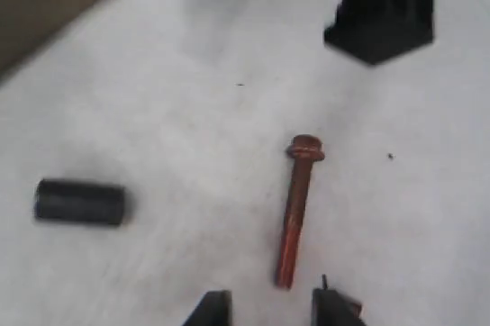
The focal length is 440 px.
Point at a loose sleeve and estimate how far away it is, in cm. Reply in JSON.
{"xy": [80, 203], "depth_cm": 19.0}
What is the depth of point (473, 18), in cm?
29.7
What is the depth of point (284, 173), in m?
0.238
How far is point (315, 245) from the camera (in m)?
0.232
